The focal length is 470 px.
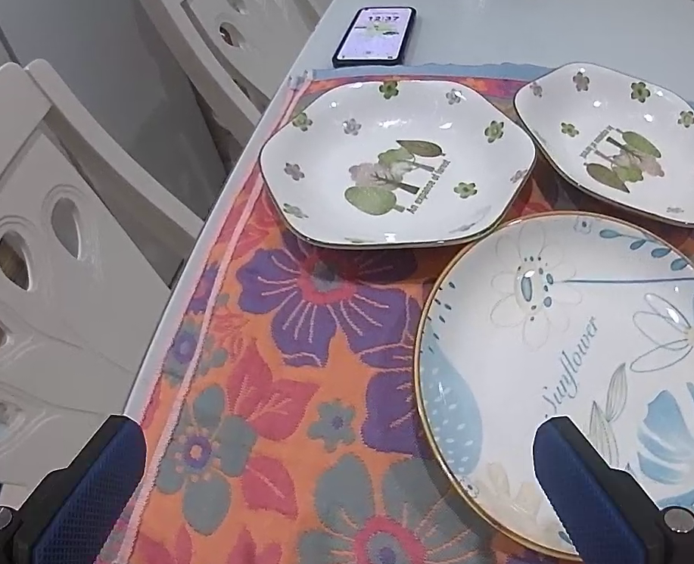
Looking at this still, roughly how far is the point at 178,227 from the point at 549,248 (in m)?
0.348

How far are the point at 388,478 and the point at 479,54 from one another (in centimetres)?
44.1

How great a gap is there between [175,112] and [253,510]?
121.7 cm

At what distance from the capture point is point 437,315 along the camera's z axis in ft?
0.794

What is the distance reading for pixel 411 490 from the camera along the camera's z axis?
21.6cm

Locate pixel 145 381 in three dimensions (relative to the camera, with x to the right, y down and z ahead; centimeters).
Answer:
(-13.0, 6.4, 27.6)

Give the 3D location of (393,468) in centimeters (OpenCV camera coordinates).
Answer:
(2.4, 9.5, 22.4)

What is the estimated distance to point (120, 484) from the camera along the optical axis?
0.089 meters

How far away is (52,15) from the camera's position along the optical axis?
2.241 feet

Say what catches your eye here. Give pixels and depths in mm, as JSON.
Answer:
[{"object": "large round blue-leaf plate", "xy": [584, 379], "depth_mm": 230}, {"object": "phone", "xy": [376, 35], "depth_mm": 494}]

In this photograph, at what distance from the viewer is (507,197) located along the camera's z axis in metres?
0.279

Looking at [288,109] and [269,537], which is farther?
[288,109]

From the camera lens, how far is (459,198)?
31.7 centimetres

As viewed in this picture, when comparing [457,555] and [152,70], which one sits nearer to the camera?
[457,555]

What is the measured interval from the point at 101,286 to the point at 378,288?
244 millimetres

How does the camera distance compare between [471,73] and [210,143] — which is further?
[210,143]

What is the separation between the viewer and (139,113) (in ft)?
3.412

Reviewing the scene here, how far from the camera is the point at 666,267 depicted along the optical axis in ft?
0.797
